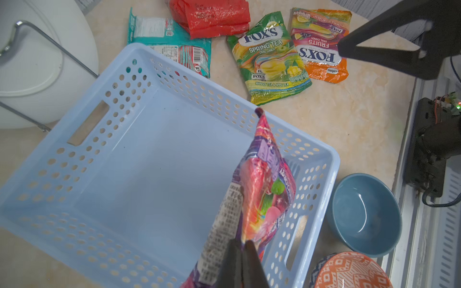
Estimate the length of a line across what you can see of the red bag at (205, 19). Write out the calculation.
Physical span ≈ 14.8 cm
Edges: (174, 19), (250, 19)
Span in pixels = 250 - 174 = 76 px
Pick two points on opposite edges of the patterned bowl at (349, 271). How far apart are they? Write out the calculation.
Physical span ≈ 9.1 cm
Edges: (313, 269), (382, 269)
Span in pixels = 382 - 313 = 69 px
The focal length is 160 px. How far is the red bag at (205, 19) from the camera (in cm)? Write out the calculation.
Distance from the camera = focal length × physical span / span in pixels = 160 × 14.8 / 76 = 31.2 cm
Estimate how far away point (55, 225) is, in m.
0.196
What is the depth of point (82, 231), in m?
0.213
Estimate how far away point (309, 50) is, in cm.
34.2
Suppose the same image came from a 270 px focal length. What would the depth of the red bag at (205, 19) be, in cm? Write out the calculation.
Distance from the camera = focal length × physical span / span in pixels = 270 × 14.8 / 76 = 52.6 cm
